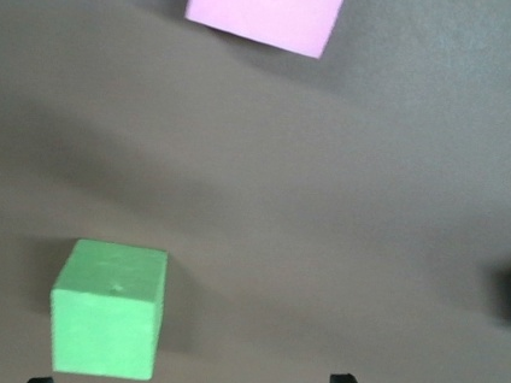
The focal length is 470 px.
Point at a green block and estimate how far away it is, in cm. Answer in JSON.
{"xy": [107, 293], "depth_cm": 26.4}
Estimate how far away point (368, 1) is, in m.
0.257
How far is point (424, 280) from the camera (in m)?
0.331
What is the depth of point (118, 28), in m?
0.259
